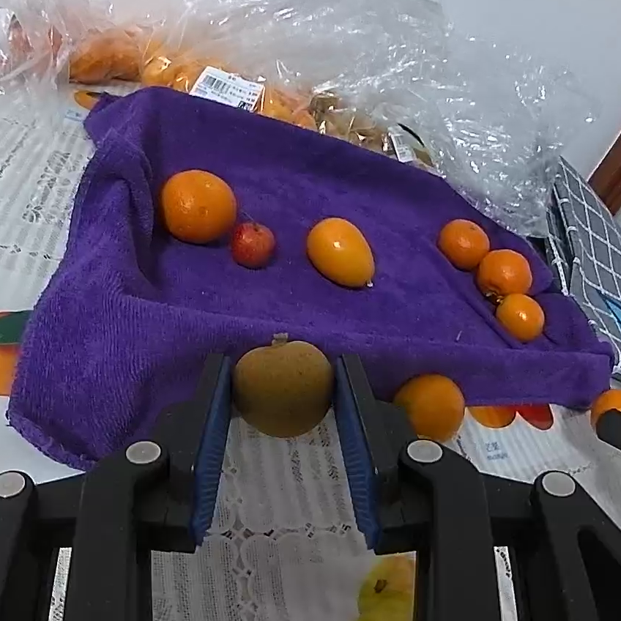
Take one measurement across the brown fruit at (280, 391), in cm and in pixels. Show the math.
True size ~ 2.7 cm
Edge pixels: (268, 435), (295, 340)
Size in pixels = sqrt((295 - 268)**2 + (435 - 340)**2) = 99 px
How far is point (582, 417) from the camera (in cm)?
25.7
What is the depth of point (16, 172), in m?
0.222
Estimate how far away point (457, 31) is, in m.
0.469
